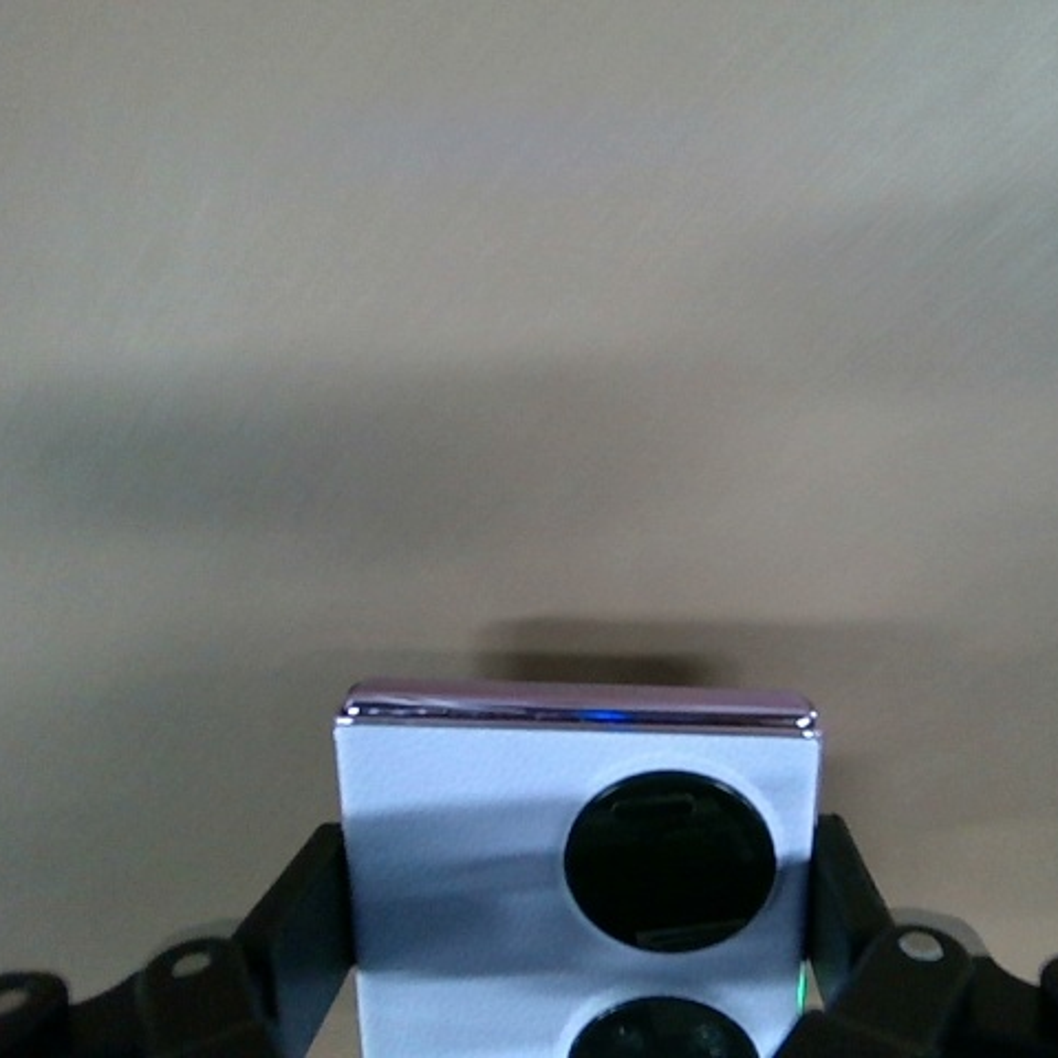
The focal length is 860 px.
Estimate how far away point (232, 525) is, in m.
0.16
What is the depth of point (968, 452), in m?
0.15
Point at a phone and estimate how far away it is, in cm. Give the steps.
Position in the image: (580, 858)
Edge pixels: (351, 868), (807, 868)
Apparent span = 807 - 351 = 456 px
Physical span ~ 6.9 cm
Depth = focal length * physical span / apparent span = 860 * 6.9 / 456 = 13.0 cm
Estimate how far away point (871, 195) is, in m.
0.14
